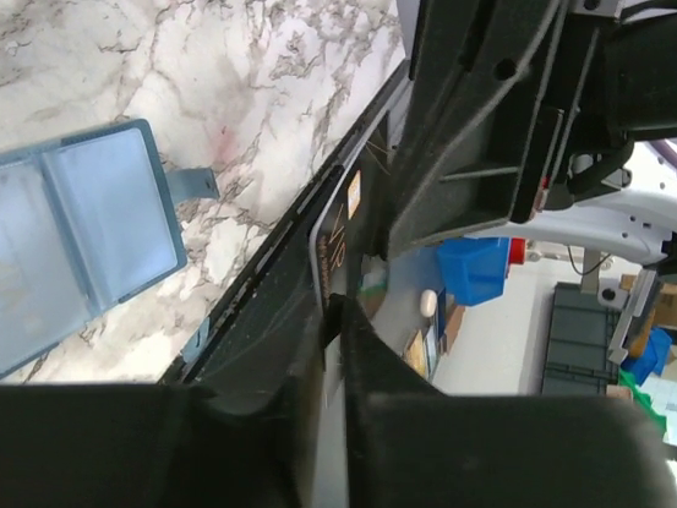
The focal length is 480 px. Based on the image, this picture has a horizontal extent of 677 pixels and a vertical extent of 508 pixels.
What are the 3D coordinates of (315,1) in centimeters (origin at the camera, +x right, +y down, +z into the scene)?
(-2.3, -25.3, 47.5)

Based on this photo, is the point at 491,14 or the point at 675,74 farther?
the point at 675,74

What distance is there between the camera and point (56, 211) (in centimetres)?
25.3

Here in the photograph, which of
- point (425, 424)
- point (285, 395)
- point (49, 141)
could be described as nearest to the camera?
point (425, 424)

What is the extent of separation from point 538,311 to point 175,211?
2.837m

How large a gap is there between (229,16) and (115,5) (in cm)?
10.6

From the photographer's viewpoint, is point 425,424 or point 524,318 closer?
point 425,424

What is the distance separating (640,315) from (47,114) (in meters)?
0.644

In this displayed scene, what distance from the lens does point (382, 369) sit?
0.087 metres

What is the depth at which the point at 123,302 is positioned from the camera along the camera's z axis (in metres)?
0.304

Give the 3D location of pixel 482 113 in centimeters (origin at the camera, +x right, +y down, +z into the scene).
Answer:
(5.1, -5.0, 16.7)

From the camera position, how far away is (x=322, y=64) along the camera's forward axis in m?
0.498

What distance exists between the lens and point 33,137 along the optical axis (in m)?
0.249

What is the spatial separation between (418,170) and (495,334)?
2.846 metres

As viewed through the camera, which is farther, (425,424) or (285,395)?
(285,395)

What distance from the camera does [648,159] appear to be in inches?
13.20

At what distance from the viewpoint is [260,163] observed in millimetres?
422

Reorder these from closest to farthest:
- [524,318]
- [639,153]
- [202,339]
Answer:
[639,153], [202,339], [524,318]

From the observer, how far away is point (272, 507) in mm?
61

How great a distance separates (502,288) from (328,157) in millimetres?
586

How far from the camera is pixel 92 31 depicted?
0.272 meters

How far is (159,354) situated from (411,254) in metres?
0.510

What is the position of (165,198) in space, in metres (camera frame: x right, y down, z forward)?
(-0.114, -0.037, 0.320)
